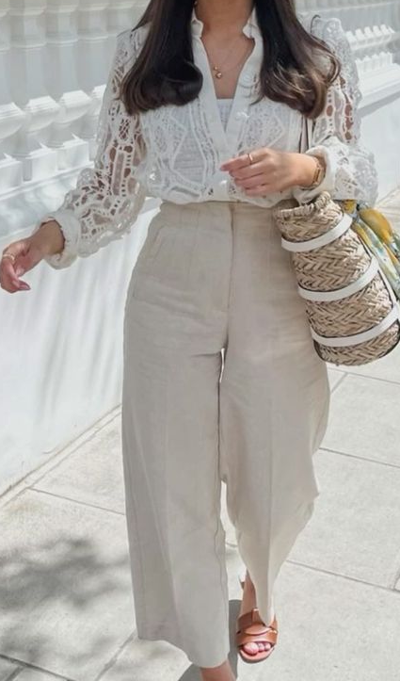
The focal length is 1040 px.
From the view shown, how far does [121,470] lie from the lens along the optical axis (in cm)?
372

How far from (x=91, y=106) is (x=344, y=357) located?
1.78 metres

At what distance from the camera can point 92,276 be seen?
3.80 meters

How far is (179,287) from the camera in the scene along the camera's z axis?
7.34ft

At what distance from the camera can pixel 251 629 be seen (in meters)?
2.81

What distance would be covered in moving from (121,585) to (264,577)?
644 mm

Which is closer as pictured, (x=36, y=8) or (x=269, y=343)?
(x=269, y=343)

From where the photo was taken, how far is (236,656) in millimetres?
2801

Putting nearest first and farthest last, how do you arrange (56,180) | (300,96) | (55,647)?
(300,96)
(55,647)
(56,180)

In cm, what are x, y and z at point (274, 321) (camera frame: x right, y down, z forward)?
(16, -4, 227)

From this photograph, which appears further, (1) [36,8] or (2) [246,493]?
(1) [36,8]

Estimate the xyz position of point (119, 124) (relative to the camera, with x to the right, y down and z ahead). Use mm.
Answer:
(-180, -478, 2293)

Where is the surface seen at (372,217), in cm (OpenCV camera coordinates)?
(39, -28, 233)

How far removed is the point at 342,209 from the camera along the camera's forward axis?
7.32 ft

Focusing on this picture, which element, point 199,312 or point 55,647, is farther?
point 55,647

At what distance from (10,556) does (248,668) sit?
0.82 m

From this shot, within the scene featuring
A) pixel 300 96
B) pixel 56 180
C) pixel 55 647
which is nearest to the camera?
pixel 300 96

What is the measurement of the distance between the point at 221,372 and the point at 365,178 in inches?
20.8

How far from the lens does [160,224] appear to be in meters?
2.28

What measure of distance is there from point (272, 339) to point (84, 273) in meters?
1.59

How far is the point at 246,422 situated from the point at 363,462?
1.57 m

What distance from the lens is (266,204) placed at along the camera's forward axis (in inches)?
86.4

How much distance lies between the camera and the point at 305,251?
7.05 feet
